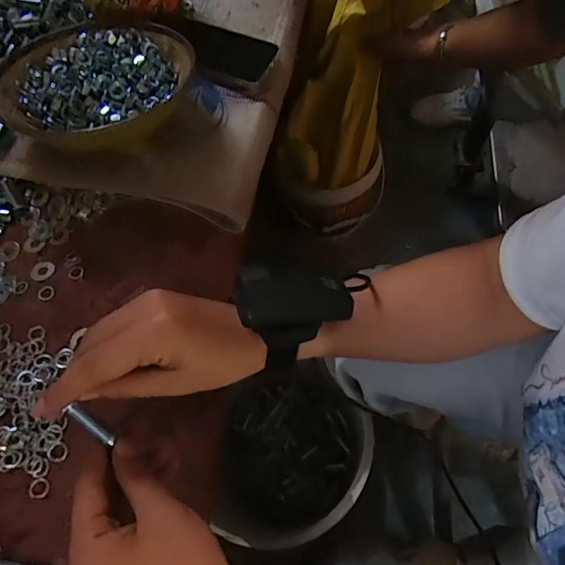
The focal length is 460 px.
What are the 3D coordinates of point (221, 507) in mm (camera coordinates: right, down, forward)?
(-95, 356, 721)

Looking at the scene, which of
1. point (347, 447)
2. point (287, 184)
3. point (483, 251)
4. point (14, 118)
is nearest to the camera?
point (483, 251)

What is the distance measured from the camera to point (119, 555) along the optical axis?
223mm

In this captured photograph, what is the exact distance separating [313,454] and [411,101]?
0.779 meters

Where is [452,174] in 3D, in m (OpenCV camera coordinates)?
(0.360, -0.227, 0.952)

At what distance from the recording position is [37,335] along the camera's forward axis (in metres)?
0.409

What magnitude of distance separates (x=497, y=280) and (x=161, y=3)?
0.506 metres

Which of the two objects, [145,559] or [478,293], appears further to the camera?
[478,293]

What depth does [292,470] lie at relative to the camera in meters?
0.729

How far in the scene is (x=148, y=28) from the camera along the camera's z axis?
495 mm

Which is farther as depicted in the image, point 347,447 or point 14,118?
point 347,447

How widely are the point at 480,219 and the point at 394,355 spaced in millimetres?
703

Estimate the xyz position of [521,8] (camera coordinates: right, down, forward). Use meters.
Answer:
(0.264, -0.302, 0.498)

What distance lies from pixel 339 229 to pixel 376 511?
0.527 meters

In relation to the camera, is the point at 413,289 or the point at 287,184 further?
the point at 287,184

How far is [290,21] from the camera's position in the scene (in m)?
0.585

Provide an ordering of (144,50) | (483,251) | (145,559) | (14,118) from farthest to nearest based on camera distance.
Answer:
1. (144,50)
2. (14,118)
3. (483,251)
4. (145,559)

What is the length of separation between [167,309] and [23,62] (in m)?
0.380

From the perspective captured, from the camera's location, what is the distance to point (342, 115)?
0.760 meters

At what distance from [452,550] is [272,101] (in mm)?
633

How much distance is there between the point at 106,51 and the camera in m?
0.486

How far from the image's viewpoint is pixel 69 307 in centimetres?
41.9

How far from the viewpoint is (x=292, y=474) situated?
728 millimetres
